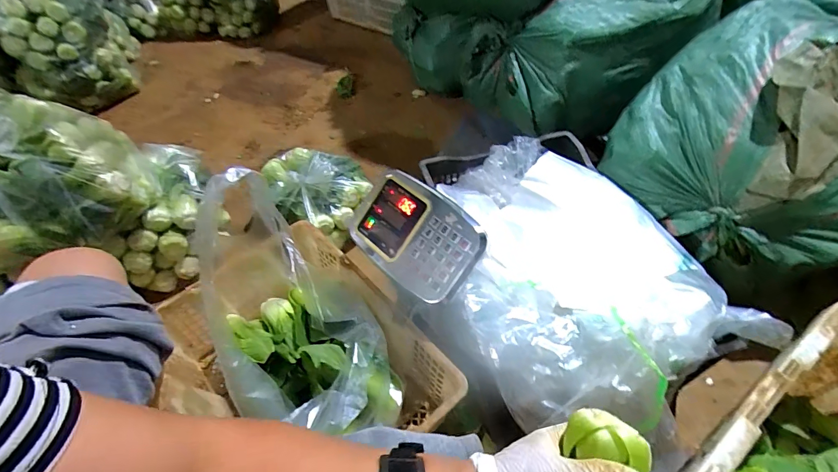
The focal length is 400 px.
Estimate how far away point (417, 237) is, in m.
0.662
